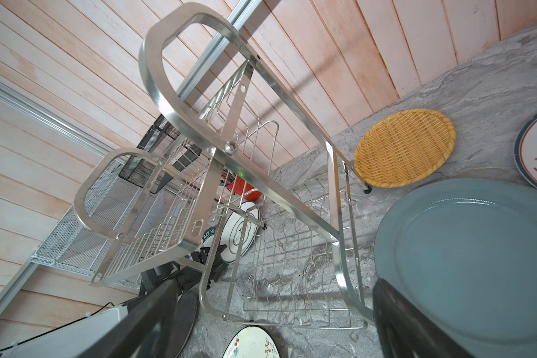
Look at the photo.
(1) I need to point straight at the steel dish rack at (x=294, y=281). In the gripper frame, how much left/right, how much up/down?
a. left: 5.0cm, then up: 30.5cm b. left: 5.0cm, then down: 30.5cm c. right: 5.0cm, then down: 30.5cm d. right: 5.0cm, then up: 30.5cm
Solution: c
